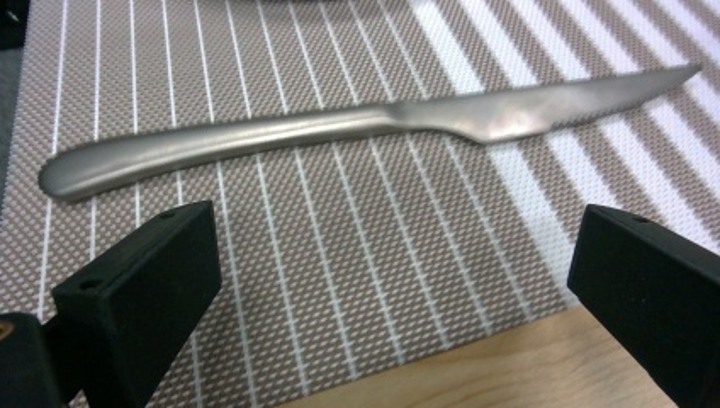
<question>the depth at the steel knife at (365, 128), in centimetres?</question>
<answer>Approximately 12.3 cm.</answer>
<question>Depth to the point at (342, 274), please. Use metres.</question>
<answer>Looks like 0.105 m.</answer>
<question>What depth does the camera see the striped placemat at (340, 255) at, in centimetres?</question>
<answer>Estimated at 10.8 cm.</answer>
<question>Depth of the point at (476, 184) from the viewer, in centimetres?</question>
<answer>Looks like 12.0 cm.</answer>
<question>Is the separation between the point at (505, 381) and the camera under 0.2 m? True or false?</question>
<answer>True</answer>
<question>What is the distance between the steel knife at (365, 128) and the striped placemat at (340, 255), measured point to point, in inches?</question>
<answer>Somewhere around 1.7 in.</answer>
